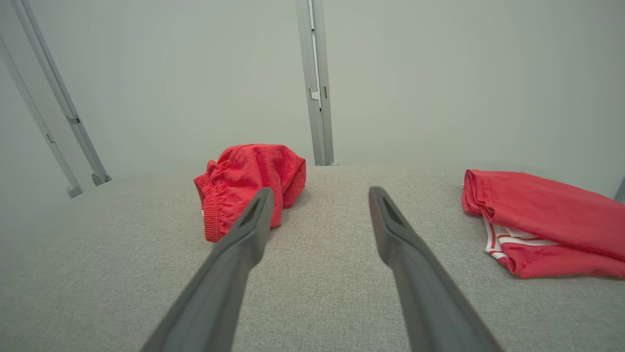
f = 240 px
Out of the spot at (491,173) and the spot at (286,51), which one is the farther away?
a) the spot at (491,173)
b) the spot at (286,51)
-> b
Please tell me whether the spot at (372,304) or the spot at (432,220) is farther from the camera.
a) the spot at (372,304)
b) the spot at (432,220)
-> b
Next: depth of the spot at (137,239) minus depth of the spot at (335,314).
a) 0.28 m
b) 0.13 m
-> b
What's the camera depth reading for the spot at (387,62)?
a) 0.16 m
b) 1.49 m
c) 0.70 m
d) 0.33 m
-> c
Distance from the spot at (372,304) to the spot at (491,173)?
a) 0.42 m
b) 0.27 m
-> b
